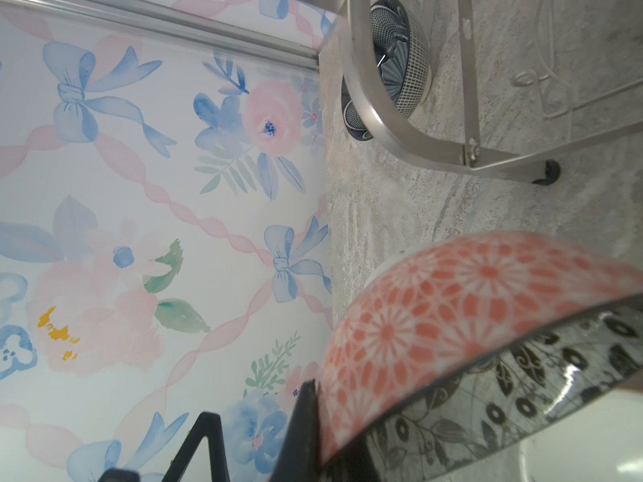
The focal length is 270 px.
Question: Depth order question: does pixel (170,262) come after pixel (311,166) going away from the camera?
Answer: nope

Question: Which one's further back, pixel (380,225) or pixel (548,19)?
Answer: pixel (380,225)

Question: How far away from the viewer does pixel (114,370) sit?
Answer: 415 mm

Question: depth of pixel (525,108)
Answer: 191 mm

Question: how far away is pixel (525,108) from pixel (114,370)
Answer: 580 mm

